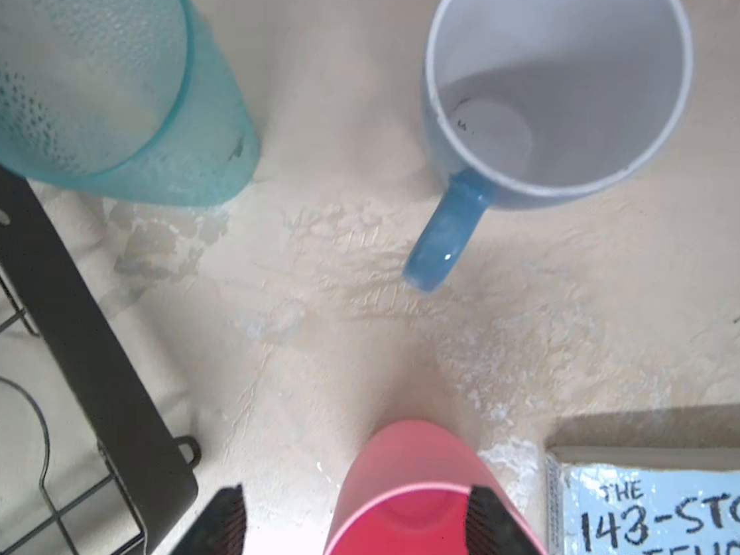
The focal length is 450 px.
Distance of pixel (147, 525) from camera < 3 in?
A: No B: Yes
A
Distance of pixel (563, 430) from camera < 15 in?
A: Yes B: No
A
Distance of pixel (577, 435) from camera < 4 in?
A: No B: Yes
A
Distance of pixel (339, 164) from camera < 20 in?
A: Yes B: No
A
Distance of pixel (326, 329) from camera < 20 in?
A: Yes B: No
A
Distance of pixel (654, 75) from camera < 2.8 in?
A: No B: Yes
A
